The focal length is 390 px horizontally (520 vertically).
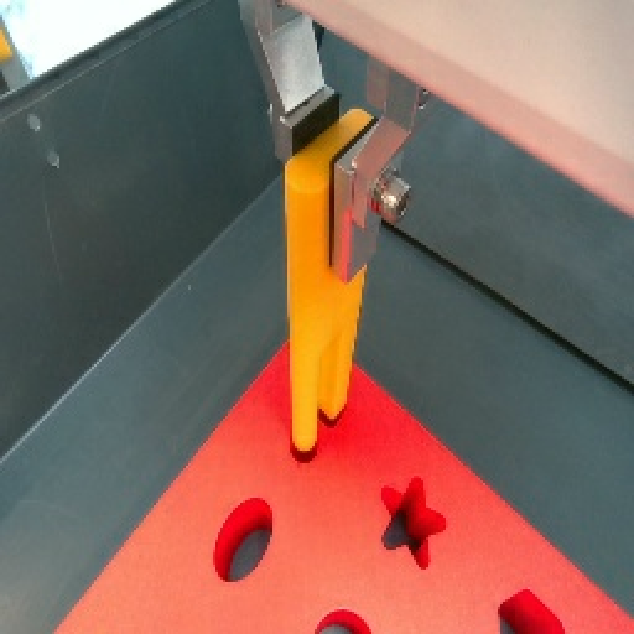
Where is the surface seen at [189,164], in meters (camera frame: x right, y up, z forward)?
(-0.107, 0.101, 0.342)

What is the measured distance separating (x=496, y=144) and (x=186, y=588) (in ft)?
1.133

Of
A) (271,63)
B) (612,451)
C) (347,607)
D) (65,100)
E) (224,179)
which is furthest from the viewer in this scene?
(224,179)

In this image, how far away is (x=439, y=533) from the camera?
21.5cm

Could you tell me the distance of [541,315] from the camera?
0.332 metres

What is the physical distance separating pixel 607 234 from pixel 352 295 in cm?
25.7

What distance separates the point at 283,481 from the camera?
226 millimetres

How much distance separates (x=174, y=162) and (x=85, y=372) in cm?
15.1

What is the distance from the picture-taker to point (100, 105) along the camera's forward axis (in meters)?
0.277

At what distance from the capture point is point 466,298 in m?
0.355

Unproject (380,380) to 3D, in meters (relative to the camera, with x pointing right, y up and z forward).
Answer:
(0.057, -0.039, 0.315)

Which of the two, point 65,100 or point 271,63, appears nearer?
point 271,63

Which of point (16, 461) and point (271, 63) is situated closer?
point (271, 63)

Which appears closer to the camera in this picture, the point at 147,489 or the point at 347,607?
the point at 347,607

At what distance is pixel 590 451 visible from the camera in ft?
0.947

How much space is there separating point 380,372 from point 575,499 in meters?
0.153

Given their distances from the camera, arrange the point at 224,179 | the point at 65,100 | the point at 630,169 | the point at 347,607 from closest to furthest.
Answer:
1. the point at 630,169
2. the point at 347,607
3. the point at 65,100
4. the point at 224,179

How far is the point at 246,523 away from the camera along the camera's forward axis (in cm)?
23.8

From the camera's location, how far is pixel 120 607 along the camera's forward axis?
0.195 m

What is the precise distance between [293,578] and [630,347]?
294 mm

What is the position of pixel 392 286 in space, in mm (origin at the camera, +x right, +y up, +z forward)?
(77, 22, 361)

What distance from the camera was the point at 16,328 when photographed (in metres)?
0.267

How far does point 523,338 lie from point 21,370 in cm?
40.0
